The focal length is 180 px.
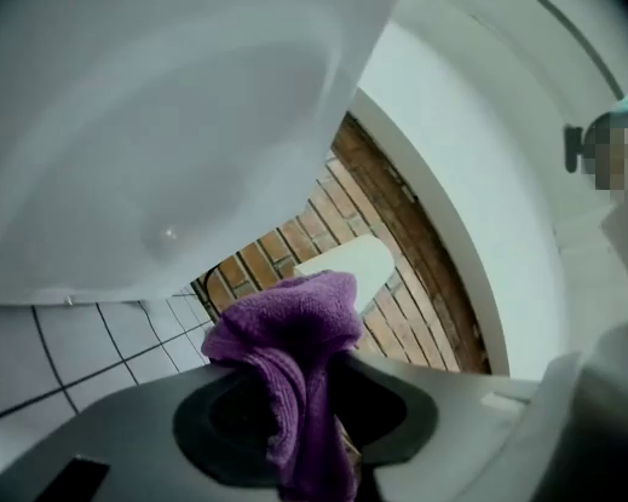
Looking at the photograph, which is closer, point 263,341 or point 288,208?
point 263,341

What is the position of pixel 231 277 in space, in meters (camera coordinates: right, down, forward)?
(-0.197, 0.063, 0.409)

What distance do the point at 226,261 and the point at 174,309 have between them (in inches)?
7.22

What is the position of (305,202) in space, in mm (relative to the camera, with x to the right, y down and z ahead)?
(-11, -66, 246)

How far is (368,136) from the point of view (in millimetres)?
587

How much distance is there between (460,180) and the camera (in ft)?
1.597

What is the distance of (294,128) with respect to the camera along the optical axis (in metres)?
0.102

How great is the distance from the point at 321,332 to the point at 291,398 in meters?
0.036

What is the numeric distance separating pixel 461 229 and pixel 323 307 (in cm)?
58.3

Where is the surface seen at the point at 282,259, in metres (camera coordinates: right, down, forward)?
(-0.078, 0.021, 0.448)

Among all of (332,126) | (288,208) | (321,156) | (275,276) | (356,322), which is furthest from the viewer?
(275,276)

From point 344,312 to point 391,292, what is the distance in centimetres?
47.9

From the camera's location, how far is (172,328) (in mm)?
208

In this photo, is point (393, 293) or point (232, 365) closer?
point (232, 365)

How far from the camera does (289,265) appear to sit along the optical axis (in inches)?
17.69

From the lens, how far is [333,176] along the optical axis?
535 millimetres

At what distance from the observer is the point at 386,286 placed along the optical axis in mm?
506

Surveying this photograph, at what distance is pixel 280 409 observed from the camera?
0.068m

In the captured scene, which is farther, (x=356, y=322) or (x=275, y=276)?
(x=275, y=276)

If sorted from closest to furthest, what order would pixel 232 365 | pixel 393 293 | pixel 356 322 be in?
pixel 232 365 < pixel 356 322 < pixel 393 293

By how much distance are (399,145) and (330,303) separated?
593 mm

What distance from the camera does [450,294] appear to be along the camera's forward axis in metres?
0.564

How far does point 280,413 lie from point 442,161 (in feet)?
2.230
